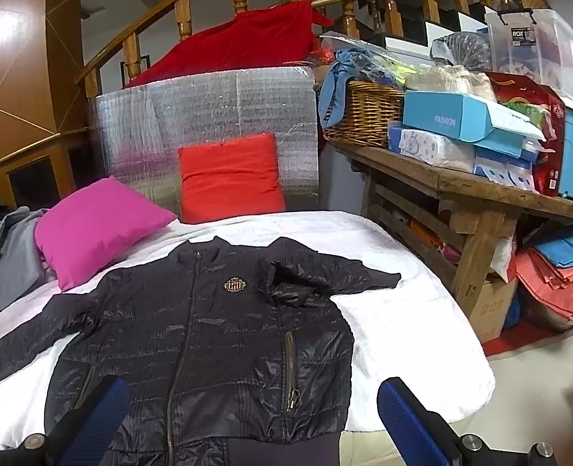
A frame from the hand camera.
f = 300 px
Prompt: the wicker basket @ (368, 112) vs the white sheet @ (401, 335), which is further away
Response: wicker basket

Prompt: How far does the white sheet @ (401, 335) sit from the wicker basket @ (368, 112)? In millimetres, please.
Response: 688

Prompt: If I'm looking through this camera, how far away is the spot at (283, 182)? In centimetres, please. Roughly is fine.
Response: 137

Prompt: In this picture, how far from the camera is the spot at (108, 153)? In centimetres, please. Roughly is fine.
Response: 119

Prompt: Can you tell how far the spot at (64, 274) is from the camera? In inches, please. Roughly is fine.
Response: 26

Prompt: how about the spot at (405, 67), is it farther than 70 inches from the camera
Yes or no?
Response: no

